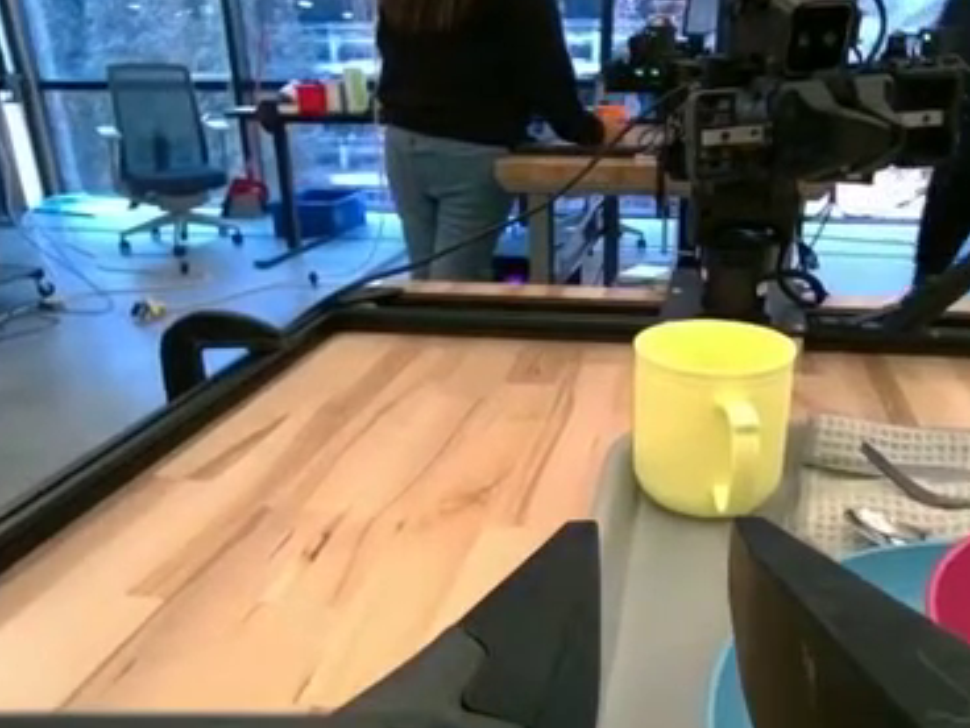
Before I do anything, I need to know how wide the yellow plastic mug is.
[a] 80 millimetres
[b] 38 millimetres
[c] 346 millimetres
[d] 166 millimetres
Answer: a
